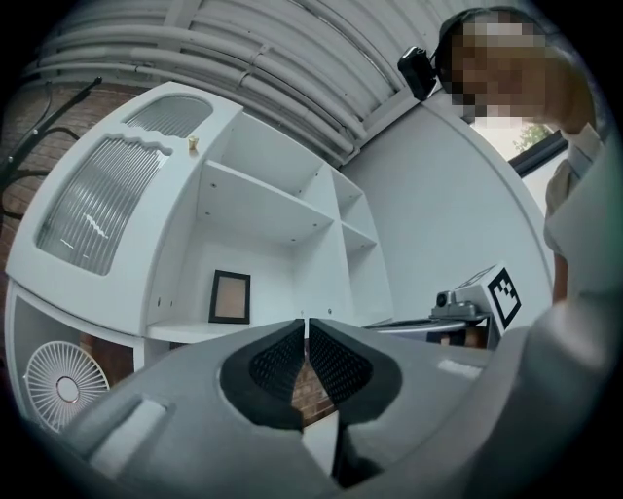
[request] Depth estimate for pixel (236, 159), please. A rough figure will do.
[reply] 0.53 metres.
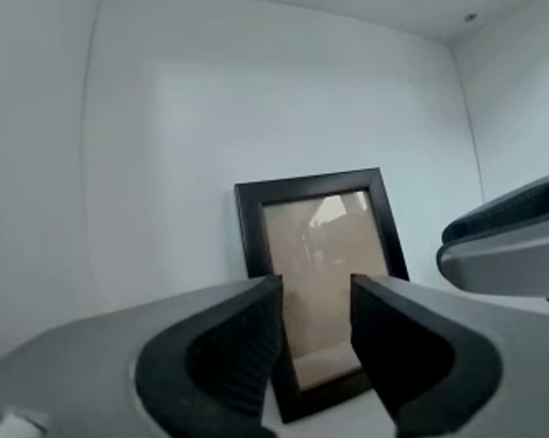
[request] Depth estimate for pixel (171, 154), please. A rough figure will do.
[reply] 0.16 metres.
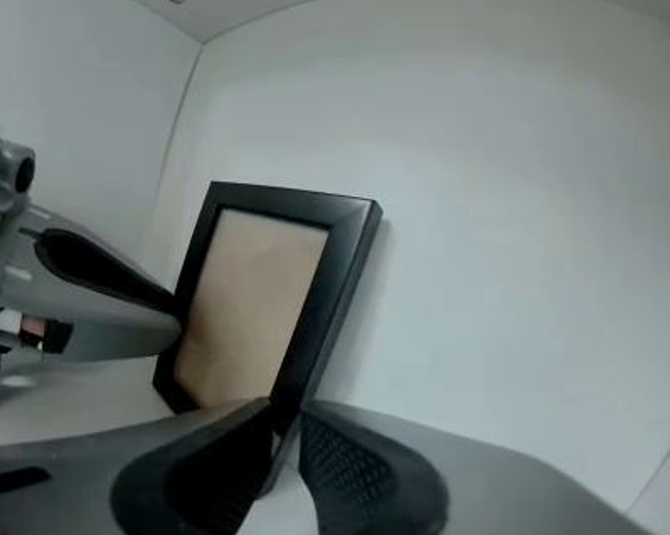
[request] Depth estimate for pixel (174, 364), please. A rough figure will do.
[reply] 0.14 metres.
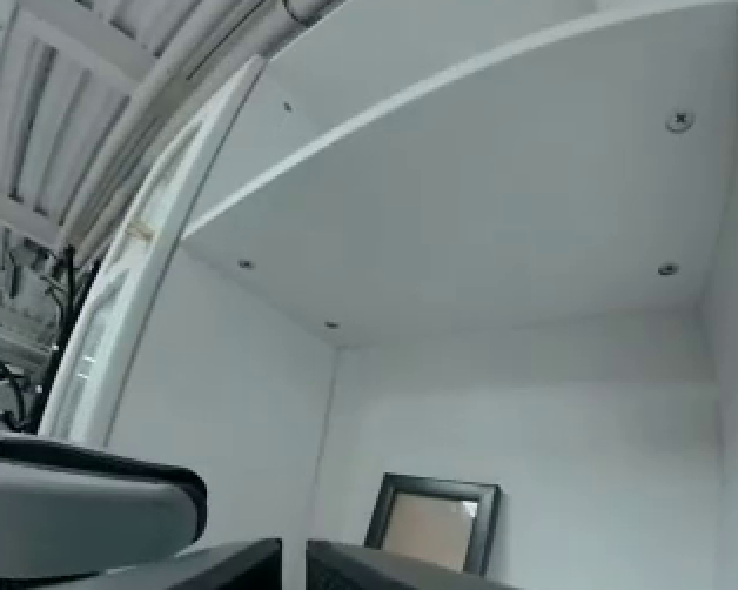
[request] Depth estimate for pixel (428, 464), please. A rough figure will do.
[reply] 0.32 metres.
